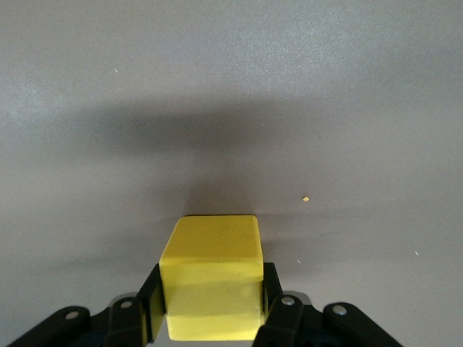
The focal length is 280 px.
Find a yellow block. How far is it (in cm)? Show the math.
Position in the image: (211, 263)
Endpoints: (161, 278), (263, 277)
Span in the image = sqrt((263 - 161)^2 + (278 - 277)^2) = 102 px
True span: about 4.9 cm
Depth = focal length * true span / span in the image = 280 * 4.9 / 102 = 13.5 cm
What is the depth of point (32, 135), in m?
0.167
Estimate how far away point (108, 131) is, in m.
0.165
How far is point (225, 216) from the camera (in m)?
0.177
